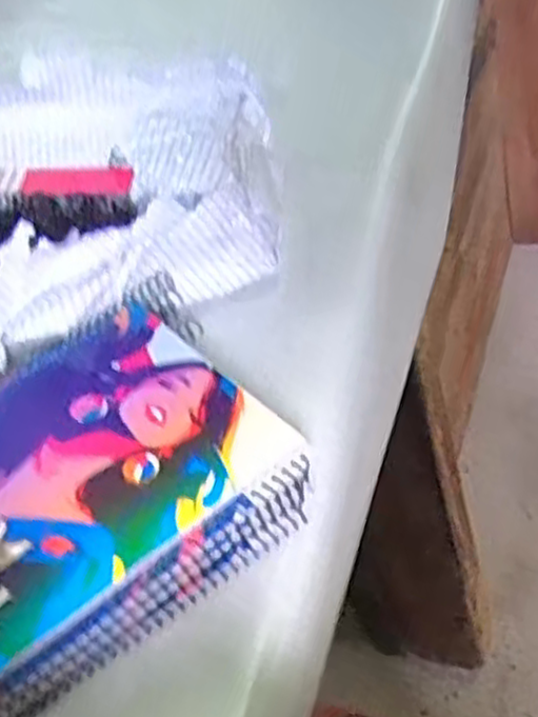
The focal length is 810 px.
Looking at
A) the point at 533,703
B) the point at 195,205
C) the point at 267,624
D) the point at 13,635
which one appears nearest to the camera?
the point at 13,635

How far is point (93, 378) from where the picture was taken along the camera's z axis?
17.18 inches

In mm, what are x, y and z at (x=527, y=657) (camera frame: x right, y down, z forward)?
(385, 442, 1141)

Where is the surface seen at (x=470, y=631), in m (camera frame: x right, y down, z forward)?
(0.268, 0.361, 1.029)

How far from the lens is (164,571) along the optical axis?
0.36 metres

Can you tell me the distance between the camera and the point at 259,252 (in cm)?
52.0

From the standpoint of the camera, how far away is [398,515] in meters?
0.92

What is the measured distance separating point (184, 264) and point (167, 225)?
0.02 m

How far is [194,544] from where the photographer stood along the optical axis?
0.36 meters

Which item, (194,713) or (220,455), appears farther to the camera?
(220,455)

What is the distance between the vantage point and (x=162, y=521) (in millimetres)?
368

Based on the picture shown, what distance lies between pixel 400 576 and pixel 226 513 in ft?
2.23

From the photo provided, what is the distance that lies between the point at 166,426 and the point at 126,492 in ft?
0.14

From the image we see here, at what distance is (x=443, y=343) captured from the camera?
1.32 metres

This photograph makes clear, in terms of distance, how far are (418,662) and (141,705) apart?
35.84 inches

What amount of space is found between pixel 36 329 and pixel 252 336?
0.13m

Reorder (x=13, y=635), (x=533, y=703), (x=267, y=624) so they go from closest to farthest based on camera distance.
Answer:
(x=13, y=635) → (x=267, y=624) → (x=533, y=703)

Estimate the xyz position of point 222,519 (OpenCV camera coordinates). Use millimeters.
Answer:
(-22, 75, 372)

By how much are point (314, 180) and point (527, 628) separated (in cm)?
87.2

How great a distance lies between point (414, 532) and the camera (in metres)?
0.93

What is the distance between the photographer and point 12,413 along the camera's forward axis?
16.71 inches

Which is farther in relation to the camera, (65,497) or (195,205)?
(195,205)
